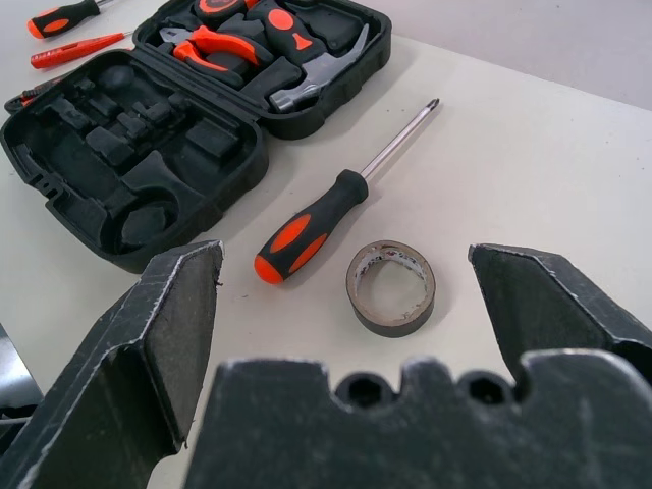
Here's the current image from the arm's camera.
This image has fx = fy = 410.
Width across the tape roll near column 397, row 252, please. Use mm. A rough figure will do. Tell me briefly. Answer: Looks like 46 mm.
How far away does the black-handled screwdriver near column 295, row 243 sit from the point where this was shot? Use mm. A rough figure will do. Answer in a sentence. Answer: It's 238 mm away.
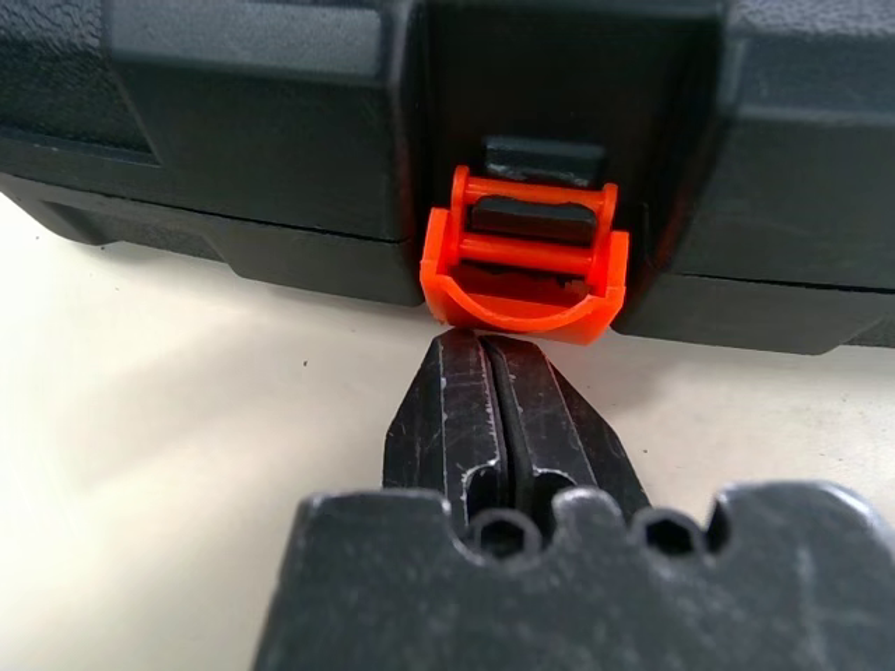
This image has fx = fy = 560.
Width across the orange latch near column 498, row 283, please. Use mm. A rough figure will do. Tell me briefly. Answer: Looks like 27 mm.
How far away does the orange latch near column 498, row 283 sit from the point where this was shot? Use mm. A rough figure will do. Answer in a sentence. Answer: It's 81 mm away.
